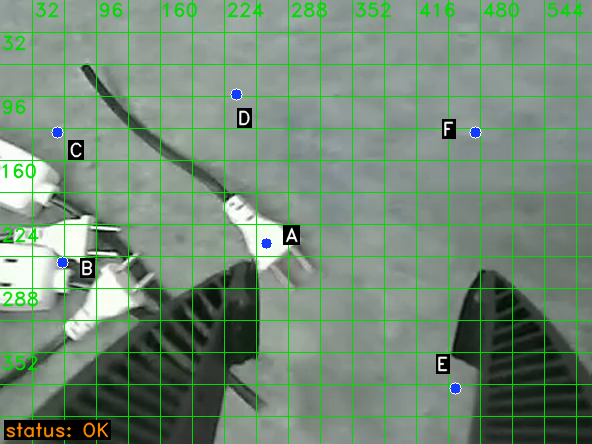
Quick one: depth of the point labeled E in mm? 274 mm.
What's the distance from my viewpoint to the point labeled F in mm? 311 mm.
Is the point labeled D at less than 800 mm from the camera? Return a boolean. True
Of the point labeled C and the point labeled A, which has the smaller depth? The point labeled A.
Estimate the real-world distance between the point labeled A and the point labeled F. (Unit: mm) 115 mm.
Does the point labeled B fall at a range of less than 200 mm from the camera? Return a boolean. False
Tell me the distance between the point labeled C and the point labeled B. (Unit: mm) 81 mm.
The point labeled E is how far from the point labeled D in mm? 182 mm.
